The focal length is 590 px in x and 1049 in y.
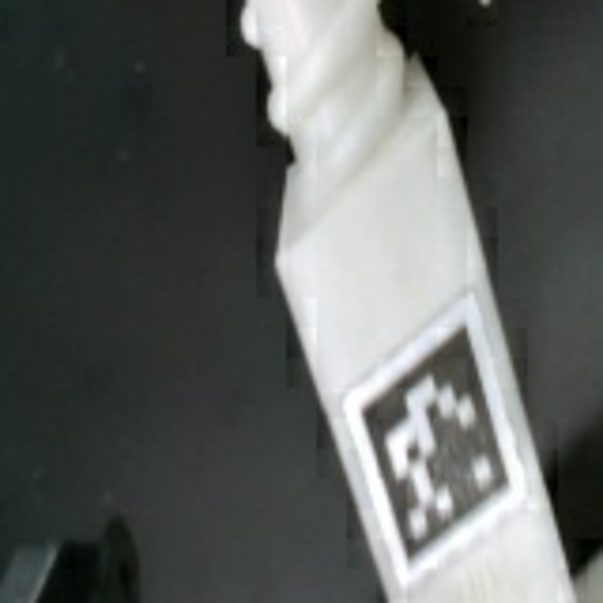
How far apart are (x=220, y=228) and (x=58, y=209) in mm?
33

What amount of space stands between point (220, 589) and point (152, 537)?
0.057 feet

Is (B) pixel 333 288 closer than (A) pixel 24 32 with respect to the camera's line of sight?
Yes

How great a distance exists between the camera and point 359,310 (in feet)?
0.325

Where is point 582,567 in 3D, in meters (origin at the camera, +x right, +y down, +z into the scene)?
(0.068, 0.037, 0.142)

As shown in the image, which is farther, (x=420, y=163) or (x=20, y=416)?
(x=20, y=416)

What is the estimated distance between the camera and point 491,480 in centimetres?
10.4

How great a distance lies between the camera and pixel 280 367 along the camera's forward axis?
134 mm

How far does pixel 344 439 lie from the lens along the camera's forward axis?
10.4 centimetres

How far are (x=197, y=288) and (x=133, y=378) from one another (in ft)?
0.062

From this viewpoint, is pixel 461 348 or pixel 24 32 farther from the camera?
pixel 24 32

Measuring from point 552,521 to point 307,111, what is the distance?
62mm

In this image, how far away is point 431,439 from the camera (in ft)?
0.340

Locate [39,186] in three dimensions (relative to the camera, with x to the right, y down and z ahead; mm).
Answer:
(-54, -13, 128)

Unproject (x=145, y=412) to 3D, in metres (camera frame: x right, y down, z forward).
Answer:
(-0.035, 0.014, 0.138)

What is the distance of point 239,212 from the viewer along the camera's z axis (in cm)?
12.7

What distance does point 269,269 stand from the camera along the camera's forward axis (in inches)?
5.09

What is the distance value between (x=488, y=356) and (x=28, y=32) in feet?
0.311

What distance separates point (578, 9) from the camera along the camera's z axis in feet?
0.379

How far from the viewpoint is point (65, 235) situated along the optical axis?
0.130 metres

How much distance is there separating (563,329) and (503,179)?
0.025 meters
